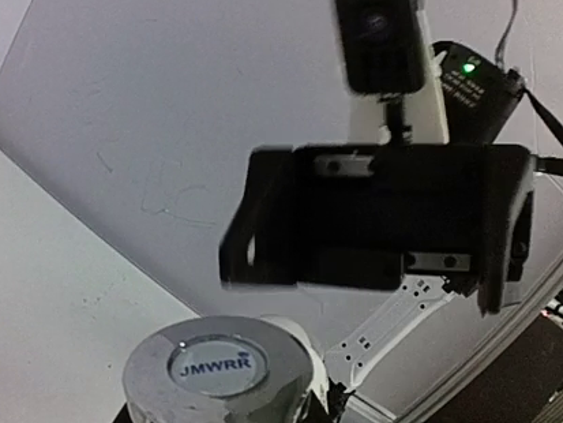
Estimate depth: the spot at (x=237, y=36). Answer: about 69.4 cm
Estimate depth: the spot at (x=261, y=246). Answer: about 17.6 cm
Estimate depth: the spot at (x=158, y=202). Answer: about 79.5 cm
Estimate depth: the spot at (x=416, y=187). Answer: about 20.4 cm
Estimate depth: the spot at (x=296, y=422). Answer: about 6.9 cm
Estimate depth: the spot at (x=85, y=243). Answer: about 75.8 cm
